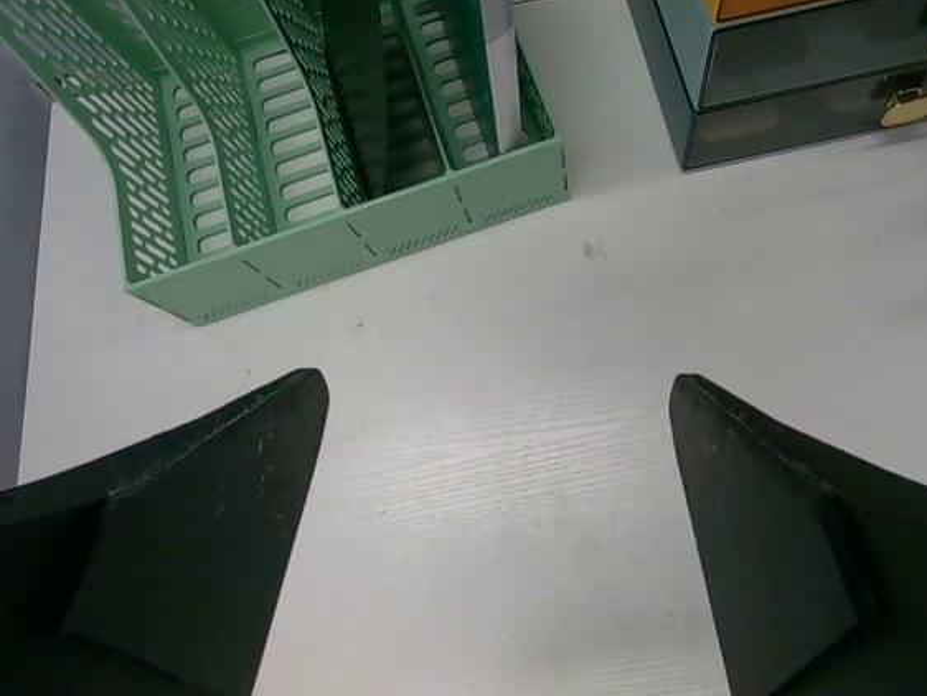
Depth to the green rack seen at (182, 51), please. A rough figure will do. Tell me briefly. Answer: Around 47 centimetres.
to reach the green rack seen at (182, 51) do the jaws go right? (Y/N) Answer: N.
